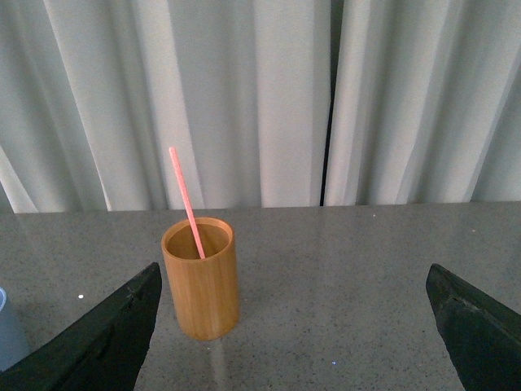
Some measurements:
**Question:** Looking at this photo, what's the depth of the holder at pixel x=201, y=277? Give it in millimeters.
**Answer:** 340 millimeters

**Question:** Distance between end-effector fingertips and the blue cup? Give it in millimeters.
**Answer:** 379 millimeters

**Question:** Up or down in my own frame, to aim at the holder?
**Answer:** down

**Question:** Relative to the TCP, is the holder off to the right?
**Answer:** no

